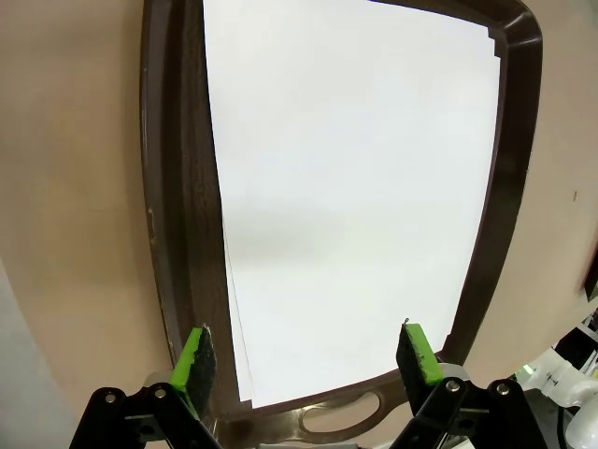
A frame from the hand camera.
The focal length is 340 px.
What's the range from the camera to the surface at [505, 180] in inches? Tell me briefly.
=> I'd say 10.0 inches.
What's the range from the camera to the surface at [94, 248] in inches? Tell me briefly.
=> I'd say 7.0 inches.
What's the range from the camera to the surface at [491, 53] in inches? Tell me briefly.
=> I'd say 8.4 inches.
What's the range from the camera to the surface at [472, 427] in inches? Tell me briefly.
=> I'd say 3.2 inches.
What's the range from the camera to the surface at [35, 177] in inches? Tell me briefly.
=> I'd say 5.9 inches.
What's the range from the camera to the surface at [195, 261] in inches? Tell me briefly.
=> I'd say 7.8 inches.
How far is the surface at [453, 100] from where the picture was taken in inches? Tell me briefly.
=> 8.6 inches from the camera.
